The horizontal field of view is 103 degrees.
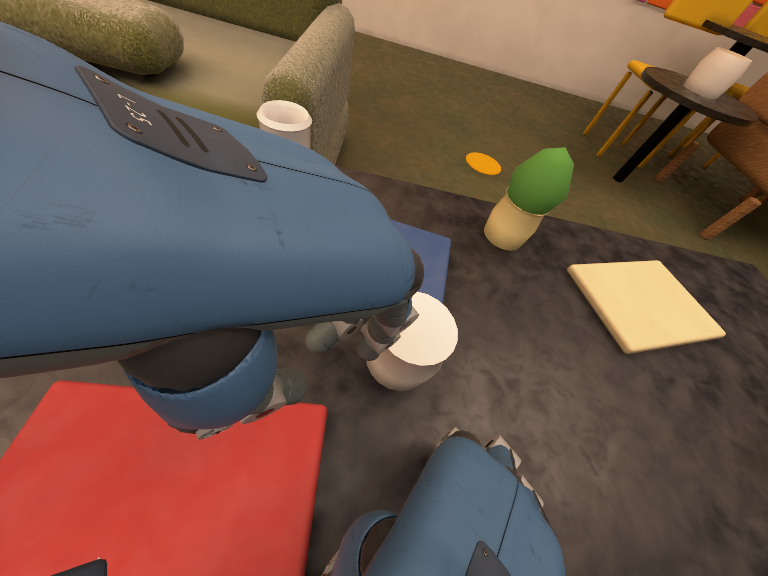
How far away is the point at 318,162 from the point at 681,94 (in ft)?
7.292

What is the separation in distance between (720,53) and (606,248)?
170.5 centimetres

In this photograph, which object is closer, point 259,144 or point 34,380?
point 259,144

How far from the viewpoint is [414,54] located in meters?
2.730

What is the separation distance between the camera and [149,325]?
0.067m

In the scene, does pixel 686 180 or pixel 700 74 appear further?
pixel 686 180

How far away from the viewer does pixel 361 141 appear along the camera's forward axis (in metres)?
1.693

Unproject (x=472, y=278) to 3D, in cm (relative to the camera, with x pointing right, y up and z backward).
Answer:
(17.0, 1.8, -59.1)

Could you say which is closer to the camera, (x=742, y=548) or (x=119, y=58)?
(x=742, y=548)

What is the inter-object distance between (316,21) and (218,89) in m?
0.422

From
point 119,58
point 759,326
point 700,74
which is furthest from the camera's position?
point 700,74

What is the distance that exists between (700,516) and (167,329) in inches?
26.06

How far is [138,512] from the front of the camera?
0.287 m

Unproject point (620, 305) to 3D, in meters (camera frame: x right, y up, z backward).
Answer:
(0.461, -0.034, -0.600)

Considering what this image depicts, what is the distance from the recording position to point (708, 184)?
2369 mm

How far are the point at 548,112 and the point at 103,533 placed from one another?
3278 millimetres

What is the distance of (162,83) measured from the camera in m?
0.862

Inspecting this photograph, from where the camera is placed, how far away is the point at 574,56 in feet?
9.108

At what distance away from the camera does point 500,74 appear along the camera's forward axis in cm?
290.4

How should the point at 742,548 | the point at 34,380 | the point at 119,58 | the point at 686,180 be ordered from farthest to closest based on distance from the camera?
the point at 686,180, the point at 119,58, the point at 742,548, the point at 34,380

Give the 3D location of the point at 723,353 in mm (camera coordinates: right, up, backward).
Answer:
(676, -131, -613)

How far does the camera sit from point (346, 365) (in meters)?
0.438

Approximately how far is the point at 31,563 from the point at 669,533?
2.233ft
